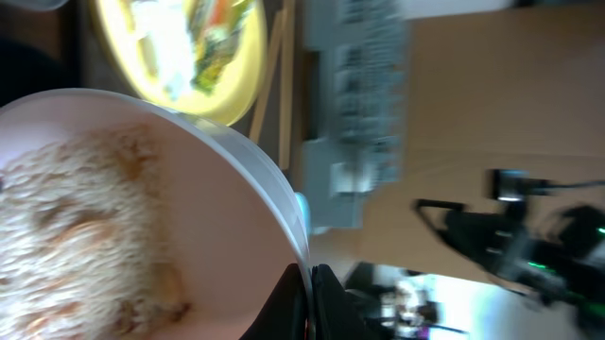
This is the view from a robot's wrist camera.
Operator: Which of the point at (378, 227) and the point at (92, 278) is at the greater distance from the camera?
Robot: the point at (378, 227)
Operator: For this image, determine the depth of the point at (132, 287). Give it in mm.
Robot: 130 millimetres
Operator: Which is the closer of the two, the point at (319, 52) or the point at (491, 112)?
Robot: the point at (319, 52)
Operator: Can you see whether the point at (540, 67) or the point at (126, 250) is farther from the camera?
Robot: the point at (540, 67)
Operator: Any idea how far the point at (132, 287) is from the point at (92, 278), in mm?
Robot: 16 millimetres
